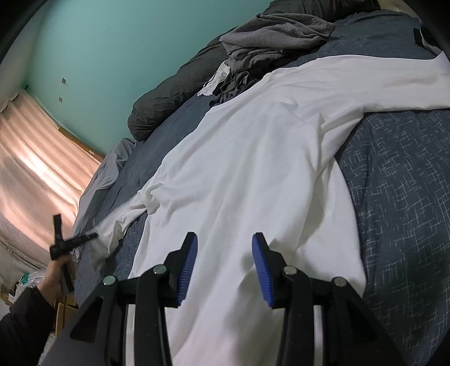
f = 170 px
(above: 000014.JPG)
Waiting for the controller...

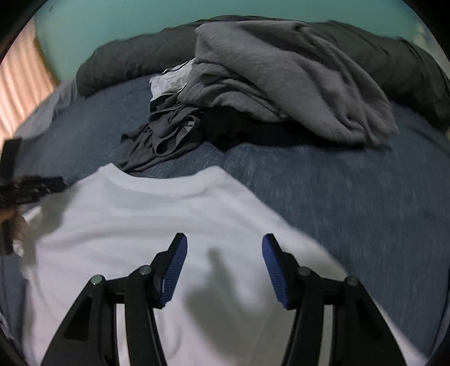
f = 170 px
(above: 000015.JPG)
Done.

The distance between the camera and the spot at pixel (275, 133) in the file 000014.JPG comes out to 17.4 cm.
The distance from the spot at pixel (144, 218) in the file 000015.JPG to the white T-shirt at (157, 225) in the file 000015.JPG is 1.7 cm.
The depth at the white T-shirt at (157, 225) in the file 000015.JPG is 15.4 cm.
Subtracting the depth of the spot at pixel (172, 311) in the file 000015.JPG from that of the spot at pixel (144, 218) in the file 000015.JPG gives 4.7 cm.
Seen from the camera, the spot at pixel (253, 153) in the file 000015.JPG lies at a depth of 20.8 cm.
